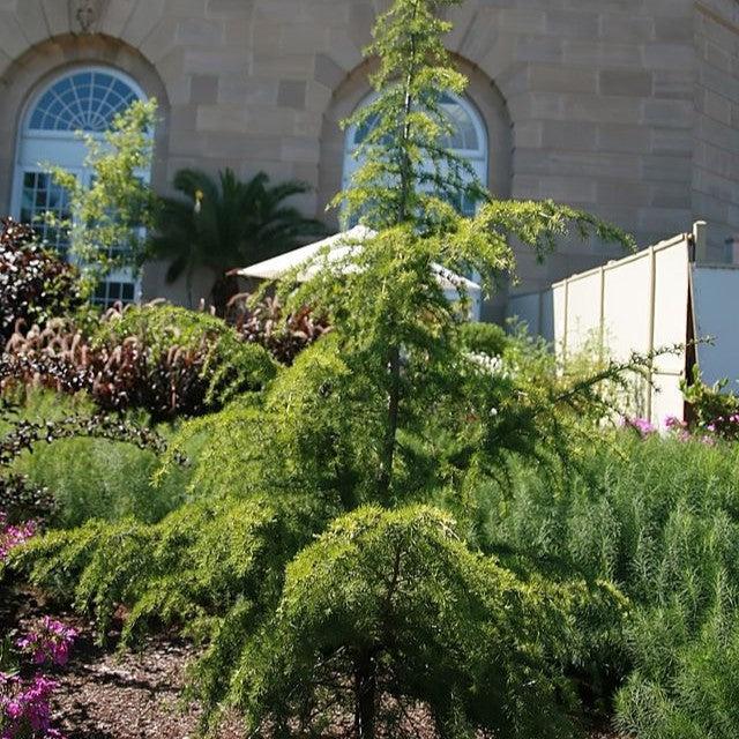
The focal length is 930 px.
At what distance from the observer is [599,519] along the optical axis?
3.87 metres

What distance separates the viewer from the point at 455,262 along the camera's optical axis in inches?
93.7

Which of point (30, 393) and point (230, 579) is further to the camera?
point (30, 393)

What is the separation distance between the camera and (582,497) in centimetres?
403

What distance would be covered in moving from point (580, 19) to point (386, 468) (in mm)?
17083

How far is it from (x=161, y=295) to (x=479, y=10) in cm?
804

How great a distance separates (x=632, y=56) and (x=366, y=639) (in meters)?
17.4

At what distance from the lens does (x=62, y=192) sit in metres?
18.2

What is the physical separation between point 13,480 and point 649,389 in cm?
694

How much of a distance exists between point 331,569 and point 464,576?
28 centimetres

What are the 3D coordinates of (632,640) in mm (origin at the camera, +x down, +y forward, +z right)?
(946, 3240, 917)

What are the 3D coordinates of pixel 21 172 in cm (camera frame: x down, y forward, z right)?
(-388, 1830, -687)

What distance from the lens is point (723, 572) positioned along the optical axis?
132 inches

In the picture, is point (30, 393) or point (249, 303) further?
point (30, 393)

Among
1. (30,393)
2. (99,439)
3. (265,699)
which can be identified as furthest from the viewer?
(30,393)

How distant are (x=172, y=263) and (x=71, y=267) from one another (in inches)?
250

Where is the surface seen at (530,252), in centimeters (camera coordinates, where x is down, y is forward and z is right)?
(-208, 1645, 286)

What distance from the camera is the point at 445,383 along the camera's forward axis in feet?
8.18

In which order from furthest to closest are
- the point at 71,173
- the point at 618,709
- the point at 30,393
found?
the point at 71,173 → the point at 30,393 → the point at 618,709

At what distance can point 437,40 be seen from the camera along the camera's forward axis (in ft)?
8.84

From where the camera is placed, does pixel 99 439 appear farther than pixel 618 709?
Yes

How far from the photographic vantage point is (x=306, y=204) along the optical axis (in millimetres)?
17281

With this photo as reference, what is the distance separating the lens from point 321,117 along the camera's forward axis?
17359mm
